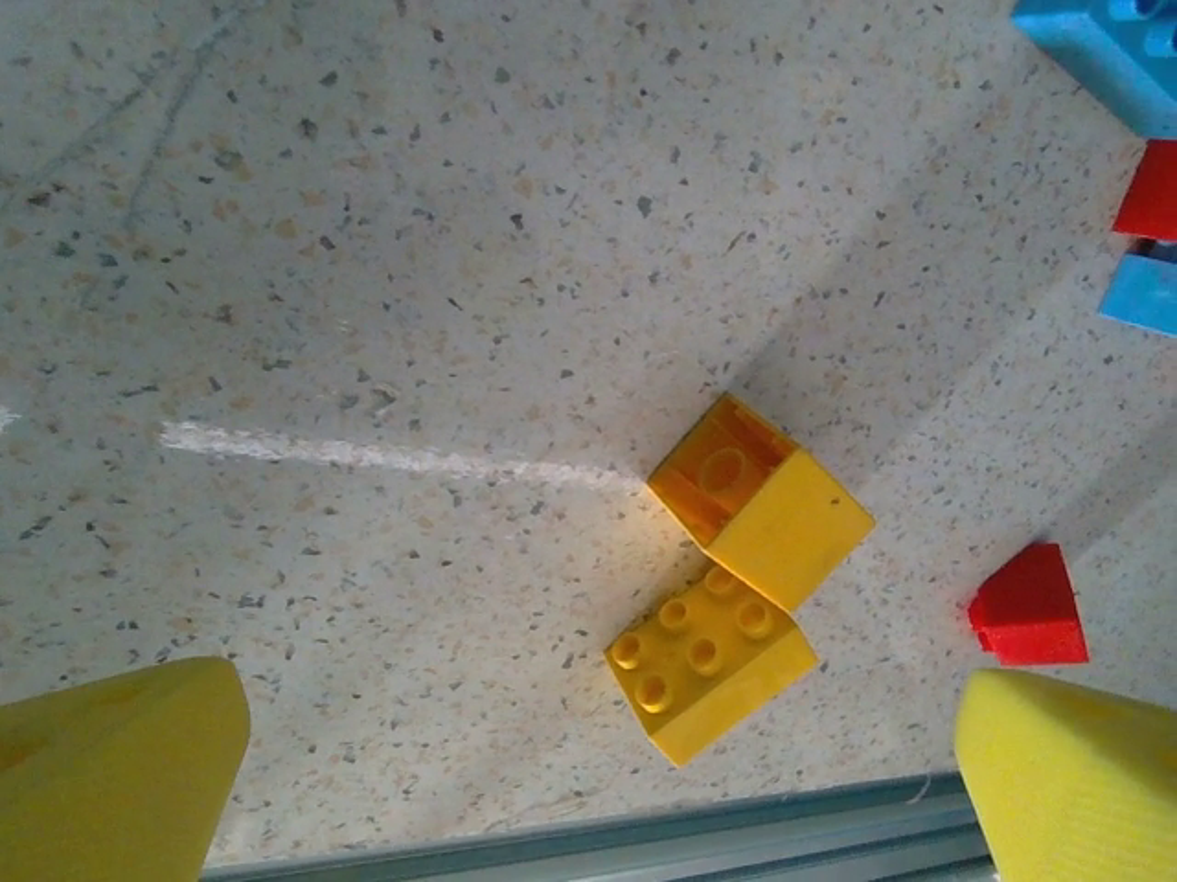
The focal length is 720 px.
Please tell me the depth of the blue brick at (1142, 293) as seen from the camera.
Estimated at 0.21 meters.

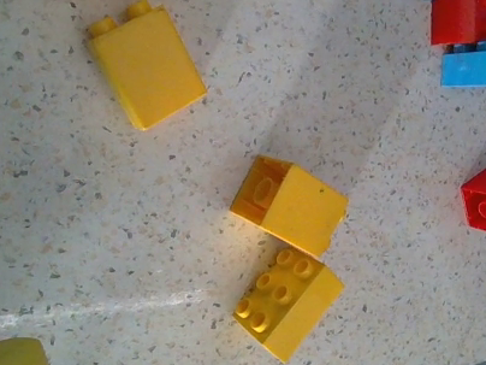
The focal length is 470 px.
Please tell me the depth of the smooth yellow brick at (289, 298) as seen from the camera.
Estimated at 0.22 meters.

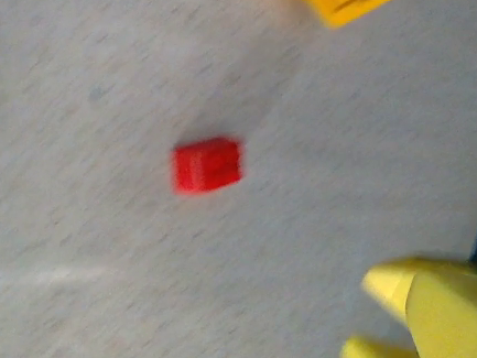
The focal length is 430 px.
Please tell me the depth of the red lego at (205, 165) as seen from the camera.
Estimated at 0.29 meters.

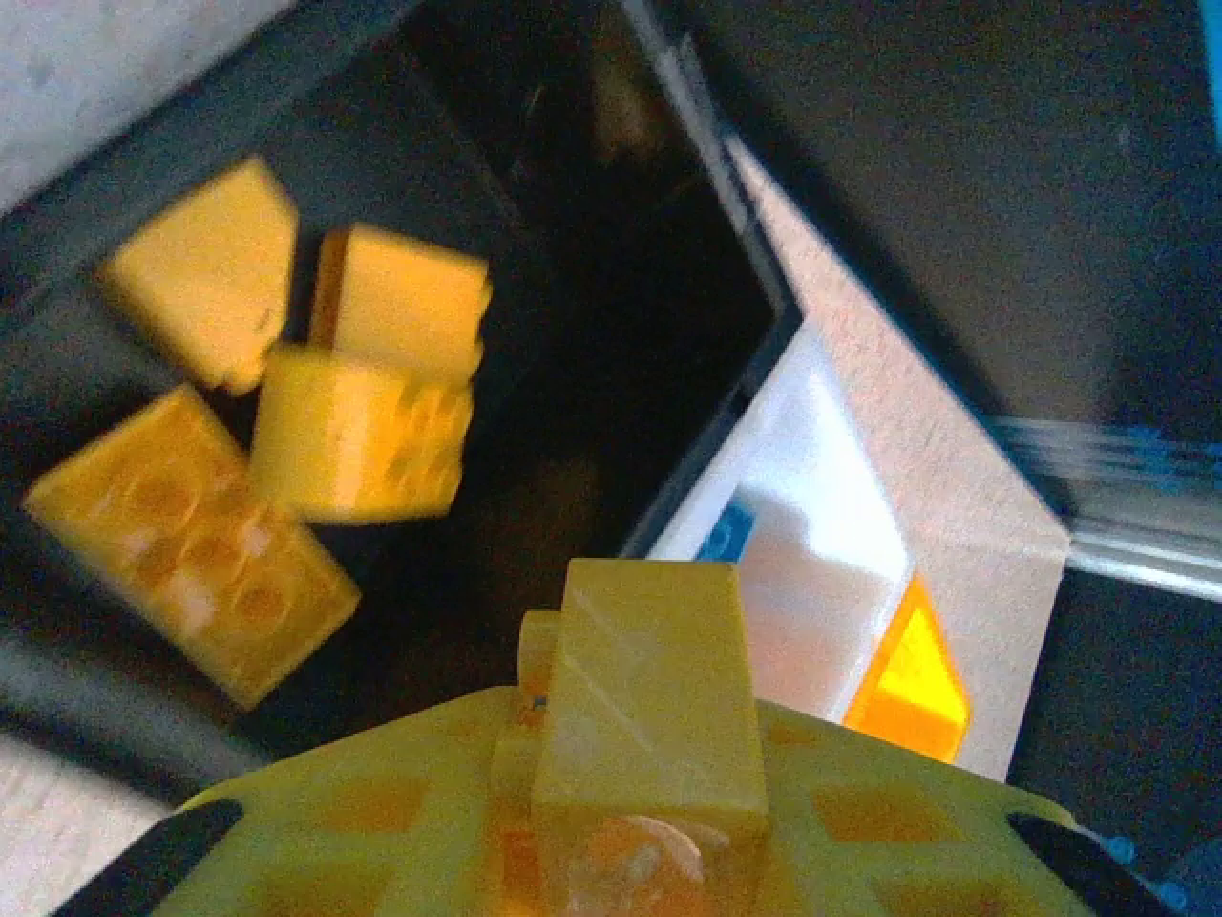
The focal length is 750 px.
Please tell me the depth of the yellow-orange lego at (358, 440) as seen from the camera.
Estimated at 0.15 meters.

